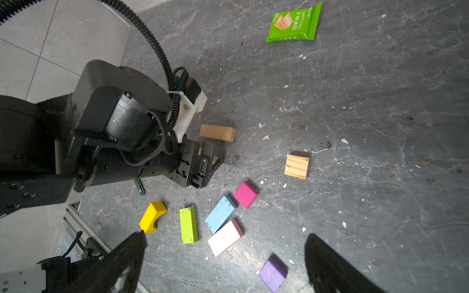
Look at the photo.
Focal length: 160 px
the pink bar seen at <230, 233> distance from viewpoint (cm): 27
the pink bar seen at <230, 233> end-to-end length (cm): 6
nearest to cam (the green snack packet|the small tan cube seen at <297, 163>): small tan cube
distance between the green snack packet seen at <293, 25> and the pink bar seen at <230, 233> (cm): 35
